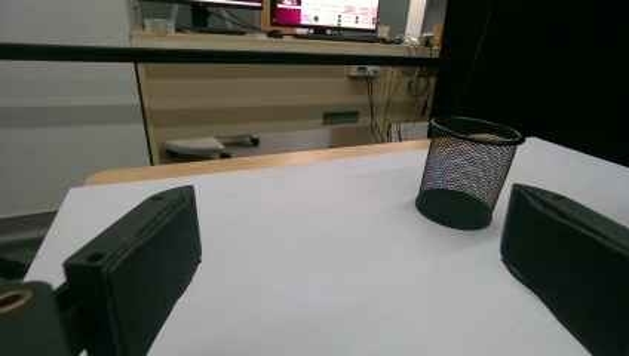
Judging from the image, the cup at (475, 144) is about 12.1 cm long.
